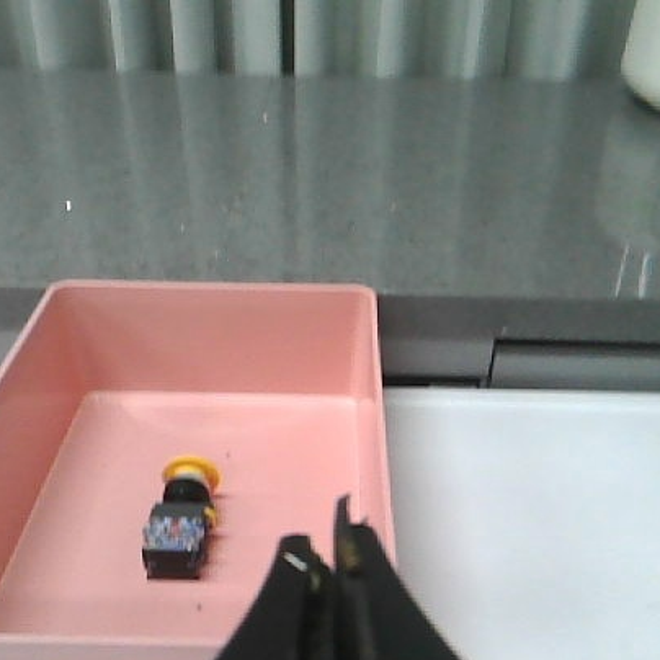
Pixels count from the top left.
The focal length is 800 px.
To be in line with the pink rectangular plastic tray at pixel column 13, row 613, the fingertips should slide 7 inches to the left.
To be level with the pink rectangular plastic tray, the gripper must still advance 11 inches.
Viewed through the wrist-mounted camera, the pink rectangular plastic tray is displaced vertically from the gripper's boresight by 9 inches down.
